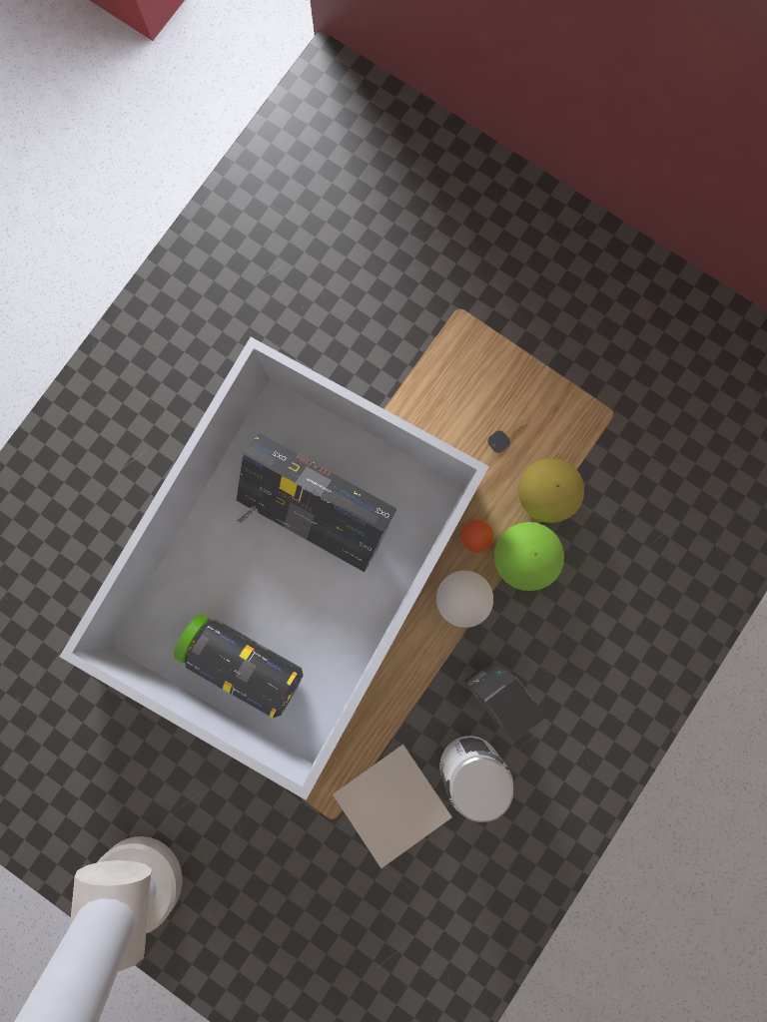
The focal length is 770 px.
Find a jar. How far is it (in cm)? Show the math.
Location: (476, 778)
Edges: (445, 789), (507, 768)
Apparent size = √((507 - 445)² + (789 - 768)²) = 65 px
Actual size ≈ 6.7 cm
Depth = focal length × actual size / apparent size = 770 × 6.7 / 65 = 79.4 cm
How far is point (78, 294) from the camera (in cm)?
183.8
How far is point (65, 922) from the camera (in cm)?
166.8
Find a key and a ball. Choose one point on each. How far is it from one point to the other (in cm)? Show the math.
Key: at (503, 437), depth ≈ 96.2 cm
Ball: at (464, 599), depth ≈ 87.5 cm
Offset in the image plane ≈ 20.0 cm
Depth offset = 96.2 - 87.5 = 8.7 cm
Total distance = √(offset in the image plane² + depth offset²) = √(20.0² + 8.7²) = 21.8 cm
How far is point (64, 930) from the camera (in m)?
1.666
